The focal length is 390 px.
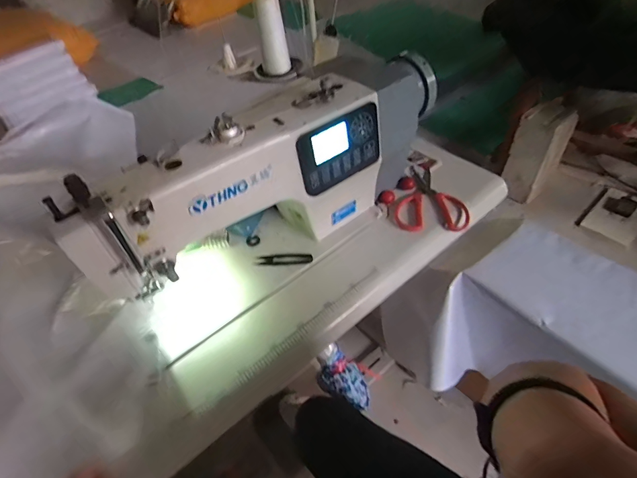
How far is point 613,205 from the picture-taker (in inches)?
62.35

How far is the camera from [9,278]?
617 mm

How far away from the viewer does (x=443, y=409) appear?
1169 millimetres

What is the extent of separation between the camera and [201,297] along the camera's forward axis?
668 mm

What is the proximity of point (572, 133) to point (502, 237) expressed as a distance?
82.8 cm

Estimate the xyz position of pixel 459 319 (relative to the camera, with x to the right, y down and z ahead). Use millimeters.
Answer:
(346, 198, 949)

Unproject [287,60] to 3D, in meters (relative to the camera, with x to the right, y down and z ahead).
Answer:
(-0.075, -0.432, 0.936)

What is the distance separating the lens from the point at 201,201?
48.7 centimetres

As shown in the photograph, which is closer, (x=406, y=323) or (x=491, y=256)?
(x=491, y=256)

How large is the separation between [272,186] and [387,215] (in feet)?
0.761

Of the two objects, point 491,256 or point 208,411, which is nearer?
point 208,411

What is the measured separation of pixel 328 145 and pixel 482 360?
0.748 m

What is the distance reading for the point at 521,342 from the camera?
33.49 inches

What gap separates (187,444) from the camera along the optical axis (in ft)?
1.567

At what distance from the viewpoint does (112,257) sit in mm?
448

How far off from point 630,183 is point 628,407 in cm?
166.8

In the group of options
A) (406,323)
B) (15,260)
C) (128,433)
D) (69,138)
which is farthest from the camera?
(69,138)

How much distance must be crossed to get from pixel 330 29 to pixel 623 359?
2.905 feet

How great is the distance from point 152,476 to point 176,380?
0.368 ft

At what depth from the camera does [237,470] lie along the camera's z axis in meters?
1.144

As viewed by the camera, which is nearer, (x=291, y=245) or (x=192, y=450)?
(x=192, y=450)

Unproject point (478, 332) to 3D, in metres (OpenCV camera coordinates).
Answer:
(0.384, 0.225, 0.930)

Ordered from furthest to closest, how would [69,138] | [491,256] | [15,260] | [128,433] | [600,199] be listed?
[600,199] → [69,138] → [491,256] → [15,260] → [128,433]
